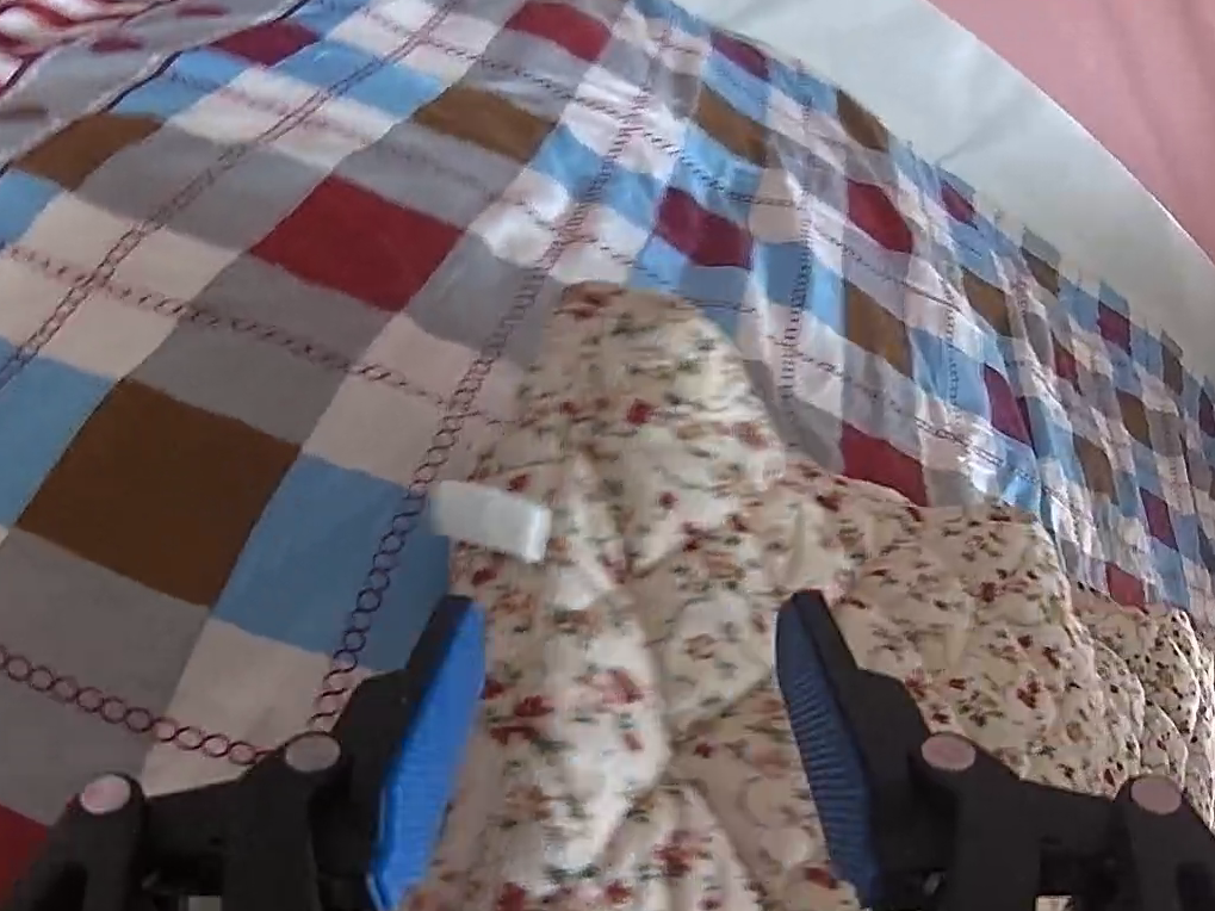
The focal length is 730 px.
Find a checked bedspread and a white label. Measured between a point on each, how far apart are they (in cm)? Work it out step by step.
Checked bedspread: at (162, 316), depth ≈ 23.6 cm
White label: at (490, 521), depth ≈ 17.9 cm
Gap in the image plane ≈ 15.6 cm
Depth gap = 23.6 - 17.9 = 5.7 cm
Straight-line distance = √(gap in the image plane² + depth gap²) = √(15.6² + 5.7²) = 16.6 cm
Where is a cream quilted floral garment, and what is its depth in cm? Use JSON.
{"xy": [699, 675], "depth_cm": 18.3}
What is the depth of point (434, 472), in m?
0.262
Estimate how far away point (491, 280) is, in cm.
34.0
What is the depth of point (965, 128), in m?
0.736
